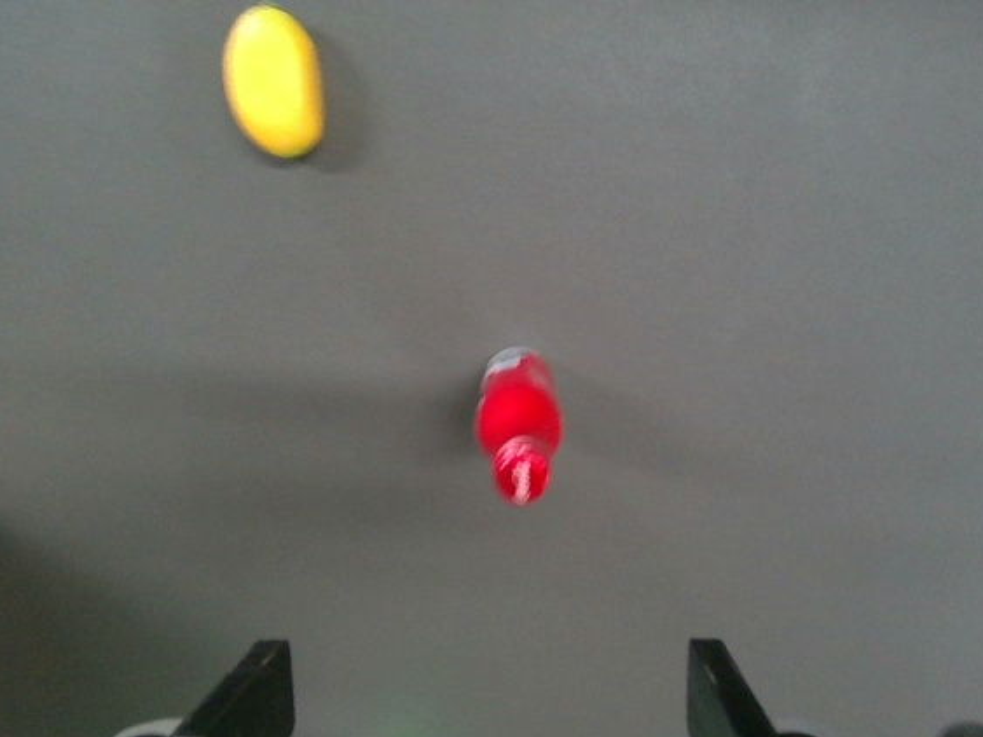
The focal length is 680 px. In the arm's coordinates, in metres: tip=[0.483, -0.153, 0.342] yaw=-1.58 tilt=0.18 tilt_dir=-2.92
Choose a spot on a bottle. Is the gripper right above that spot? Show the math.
Bottle: at (519, 420)
Going straight down, the gripper lands at: (492, 351)
Error right in the image: about 0.015 m
Error up in the image: about -0.010 m
Image right, in the arm's axes = (cos(yaw), sin(yaw)) = (cos(-1.58), sin(-1.58)) = (-0.009, -1.000)
Image up, in the arm's axes = (-sin(yaw), cos(yaw)) = (1.000, -0.009)
Move = error right * image right + error up * image up = 0.015 * (-0.009, -1.000) + (-0.010) * (1.000, -0.009) = (-0.010, -0.015) m
Target = tip + move = (0.483, -0.153) + (-0.010, -0.015) = (0.473, -0.168) m
Length of the move = sqrt((-0.010)^2 + (-0.015)^2) = 0.018 m
Lined up (within 0.02 m)? 0.018 < 0.02, so yes
